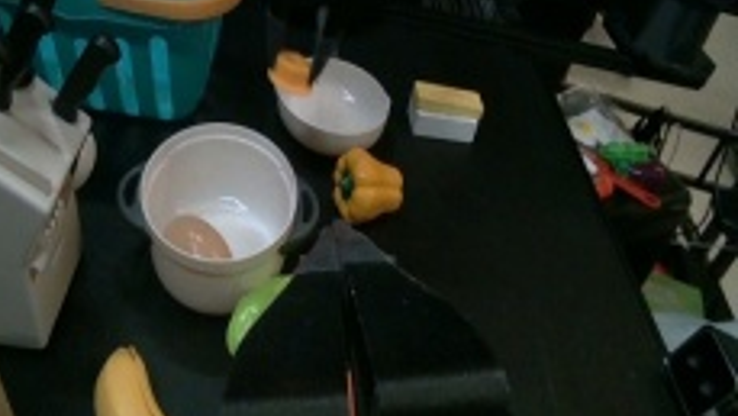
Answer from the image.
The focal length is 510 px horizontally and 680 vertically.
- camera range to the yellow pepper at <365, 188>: 0.42 m
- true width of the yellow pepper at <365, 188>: 0.06 m
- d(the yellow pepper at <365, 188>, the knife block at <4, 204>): 0.25 m
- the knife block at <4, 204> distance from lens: 0.25 m
